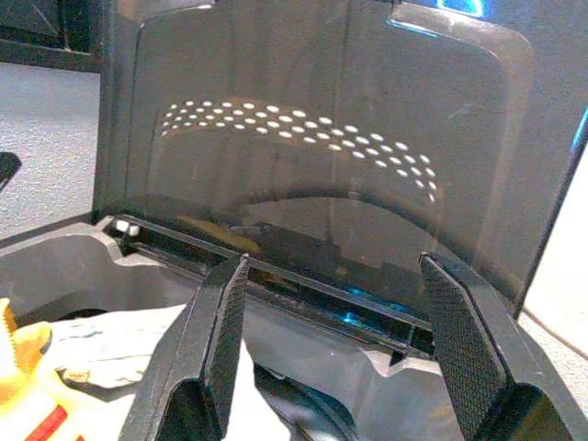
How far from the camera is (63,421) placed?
0.751ft

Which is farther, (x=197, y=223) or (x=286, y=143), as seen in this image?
(x=197, y=223)

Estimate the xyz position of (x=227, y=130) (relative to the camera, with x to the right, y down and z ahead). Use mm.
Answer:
(-62, -79, 343)

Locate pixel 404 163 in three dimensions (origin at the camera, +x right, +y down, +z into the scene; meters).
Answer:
(0.086, -0.041, 0.288)

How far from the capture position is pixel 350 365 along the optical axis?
0.970 ft

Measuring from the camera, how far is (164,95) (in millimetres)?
355

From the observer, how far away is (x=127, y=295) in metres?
0.363

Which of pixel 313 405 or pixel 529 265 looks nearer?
pixel 529 265

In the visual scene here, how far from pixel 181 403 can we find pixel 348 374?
25.8 centimetres

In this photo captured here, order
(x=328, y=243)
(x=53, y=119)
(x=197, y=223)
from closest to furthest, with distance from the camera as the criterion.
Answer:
(x=328, y=243)
(x=197, y=223)
(x=53, y=119)

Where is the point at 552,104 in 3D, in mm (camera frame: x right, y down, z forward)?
(169, -73, 242)

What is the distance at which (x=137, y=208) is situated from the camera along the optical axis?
38.9 cm

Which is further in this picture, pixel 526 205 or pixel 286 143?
pixel 286 143

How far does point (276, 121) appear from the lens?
32.4 cm

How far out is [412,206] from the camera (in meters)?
0.293

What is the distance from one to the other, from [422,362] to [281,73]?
25.1 centimetres

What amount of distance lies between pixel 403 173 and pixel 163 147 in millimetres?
231

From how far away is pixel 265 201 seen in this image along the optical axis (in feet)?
1.130

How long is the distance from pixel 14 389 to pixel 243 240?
7.84 inches

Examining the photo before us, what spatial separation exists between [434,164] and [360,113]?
2.73 inches

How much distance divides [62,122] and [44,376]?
370mm

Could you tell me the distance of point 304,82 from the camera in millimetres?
306

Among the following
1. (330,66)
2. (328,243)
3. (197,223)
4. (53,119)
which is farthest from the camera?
(53,119)
